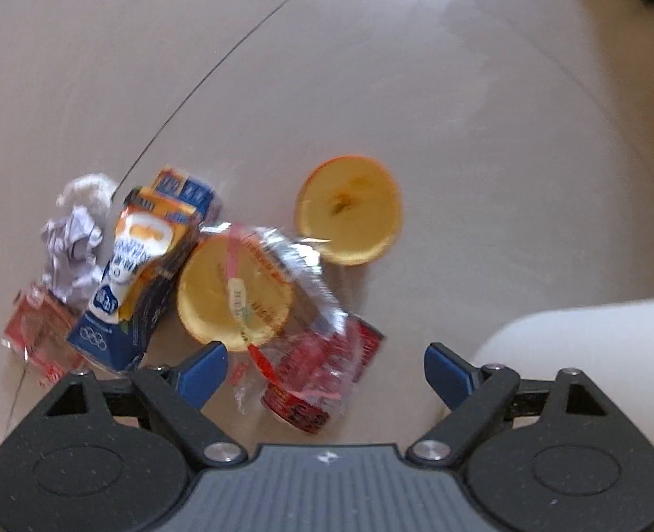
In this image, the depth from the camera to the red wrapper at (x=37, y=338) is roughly 21.7 centimetres.
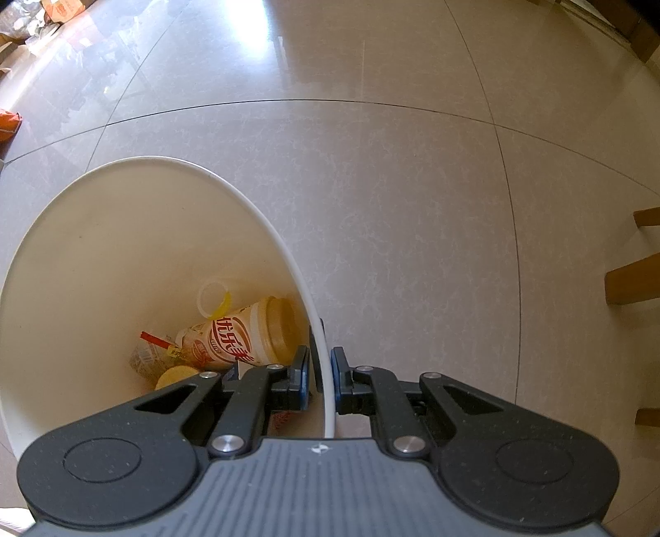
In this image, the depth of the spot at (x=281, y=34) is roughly 49.9 centimetres.
